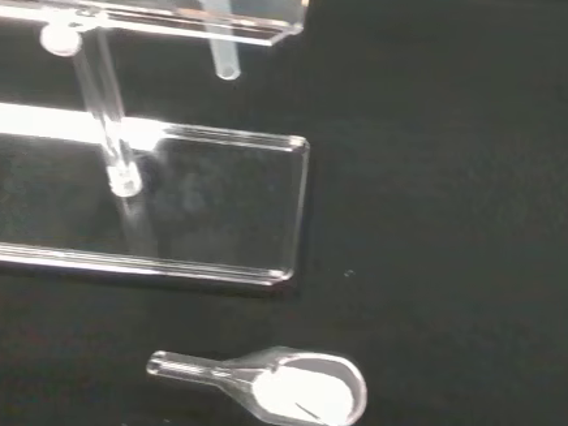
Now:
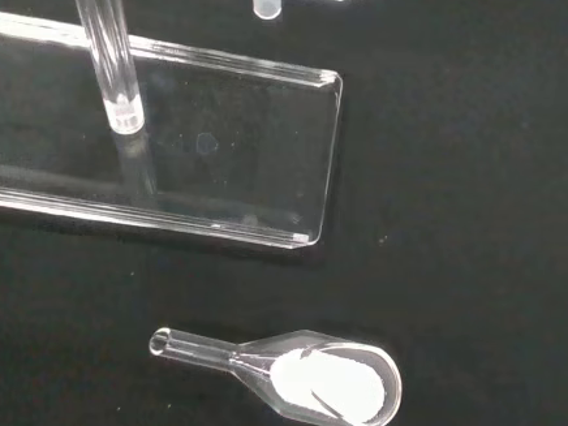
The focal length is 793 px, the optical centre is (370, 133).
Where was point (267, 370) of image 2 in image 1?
[249, 381]
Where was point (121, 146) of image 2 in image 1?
[122, 207]
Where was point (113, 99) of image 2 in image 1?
[113, 164]
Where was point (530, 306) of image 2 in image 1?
[481, 322]
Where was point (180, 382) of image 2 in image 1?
[175, 399]
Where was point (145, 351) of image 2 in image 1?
[143, 372]
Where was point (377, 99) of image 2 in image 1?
[341, 158]
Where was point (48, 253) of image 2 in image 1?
[62, 298]
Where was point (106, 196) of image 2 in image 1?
[110, 248]
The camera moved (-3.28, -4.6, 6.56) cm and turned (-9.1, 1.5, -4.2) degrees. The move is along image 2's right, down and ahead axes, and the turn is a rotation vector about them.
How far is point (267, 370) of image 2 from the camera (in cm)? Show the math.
Same point in image 1: (249, 381)
Lens distortion: small
With the camera's turn undone = (249, 381) rotated by (9.1, -1.5, 4.2) degrees = (219, 239)
Shift in y = 239 − 370 = -131 px
Pixels from centre = 239 − 133 = 106 px
Depth = (focal length × move down − pixels from centre × move ahead) / shift = (793 × (-4.6) − 106 × 6.56) / (-131) = (-3647.8 − 695.36) / (-131) = -4343.16 / (-131) = 33.2 cm
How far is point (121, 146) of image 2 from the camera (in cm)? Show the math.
Same point in image 1: (122, 207)
Lens distortion: small
With the camera's turn undone = (122, 207) rotated by (9.1, -1.5, 4.2) degrees = (99, 62)
Shift in y = 62 − 146 = -84 px
Pixels from centre = 62 − 133 = -71 px
Depth = (focal length × move down − pixels from centre × move ahead) / shift = (793 × (-4.6) − (-71) × 6.56) / (-84) = (-3647.8 − (-465.76)) / (-84) = -3182.04 / (-84) = 37.9 cm
